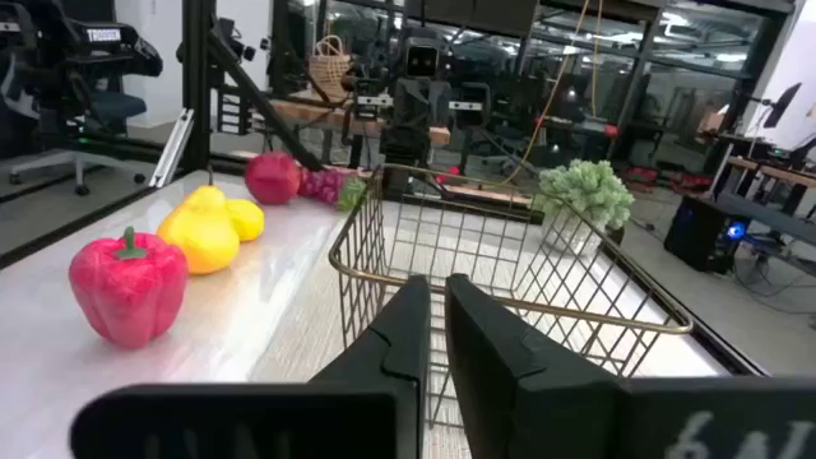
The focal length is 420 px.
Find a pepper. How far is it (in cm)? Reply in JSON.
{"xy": [129, 269], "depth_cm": 28.8}
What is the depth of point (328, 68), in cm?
208.0
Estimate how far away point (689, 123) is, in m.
4.336
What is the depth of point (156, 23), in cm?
319.5
